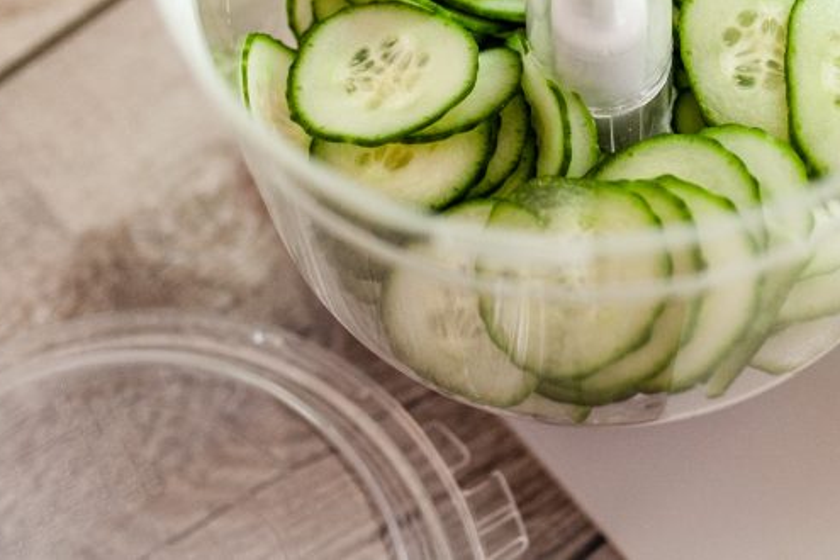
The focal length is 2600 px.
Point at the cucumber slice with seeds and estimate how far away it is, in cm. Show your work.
Location: (448, 324)
Endpoints: (416, 248), (491, 406)
Size in pixels = sqrt((491 - 416)^2 + (406 - 248)^2) = 175 px
True size ≈ 3.3 cm
Distance from the camera = focal length * true size / size in pixels = 2600 * 3.3 / 175 = 49.0 cm
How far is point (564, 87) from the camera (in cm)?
50.7
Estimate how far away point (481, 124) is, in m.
0.51
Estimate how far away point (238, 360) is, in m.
0.57
